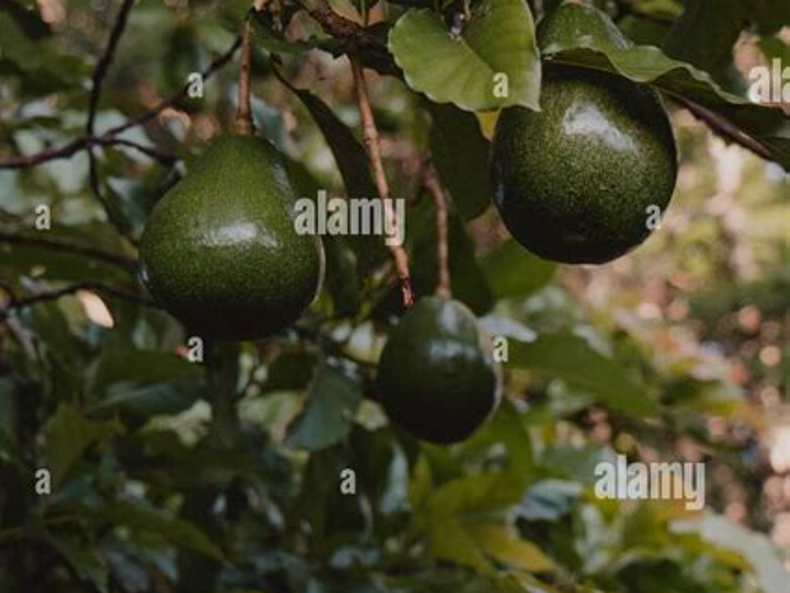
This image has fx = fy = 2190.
How much further from the lens than the green avocado at (582,158) is pixel (222,370)? I need it in metres. Round it.
=> 0.51
If you measured straight from the green avocado at (582,158) to the fruit stem at (381,181) with a ruler, what would you get? I need it in metres. Round it.
=> 0.10
How far from the camera would you say the fruit stem at (381,181) is? I need it in metres. Round it.
=> 0.91
what is distance of pixel (238,199) to the camera
I need it in metres. Round it.
=> 1.01
How far away from the viewer does pixel (235,162) sit? I need it in metres. Round it.
=> 1.03
For this image, determine the depth of pixel (184,290). I need it in metres. Round it.
=> 1.01
